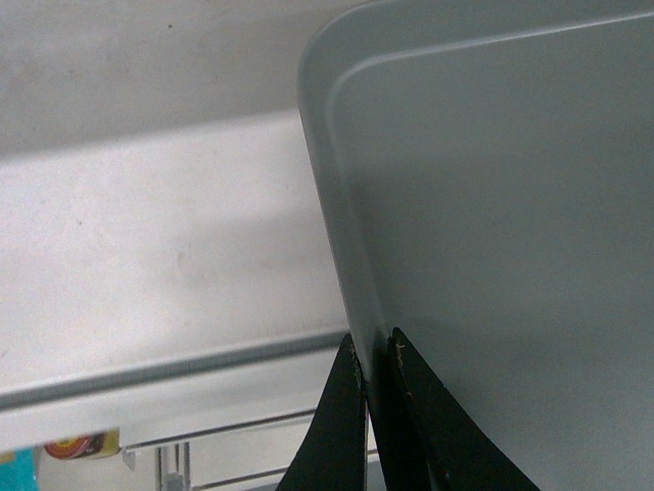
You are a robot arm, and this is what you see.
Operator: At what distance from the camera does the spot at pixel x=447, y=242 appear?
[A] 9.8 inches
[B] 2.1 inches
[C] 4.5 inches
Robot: [C]
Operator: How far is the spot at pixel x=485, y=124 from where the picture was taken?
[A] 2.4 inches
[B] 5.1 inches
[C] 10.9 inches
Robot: [B]
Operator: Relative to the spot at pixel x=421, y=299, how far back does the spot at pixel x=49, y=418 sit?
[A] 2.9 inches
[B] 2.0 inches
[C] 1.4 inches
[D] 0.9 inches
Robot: [A]
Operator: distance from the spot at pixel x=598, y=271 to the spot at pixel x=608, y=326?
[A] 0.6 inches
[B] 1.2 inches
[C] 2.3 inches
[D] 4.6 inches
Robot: [A]
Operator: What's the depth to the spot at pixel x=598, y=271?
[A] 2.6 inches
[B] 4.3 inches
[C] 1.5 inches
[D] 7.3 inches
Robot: [B]
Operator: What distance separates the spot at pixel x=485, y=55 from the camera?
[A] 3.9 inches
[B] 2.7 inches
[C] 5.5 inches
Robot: [C]
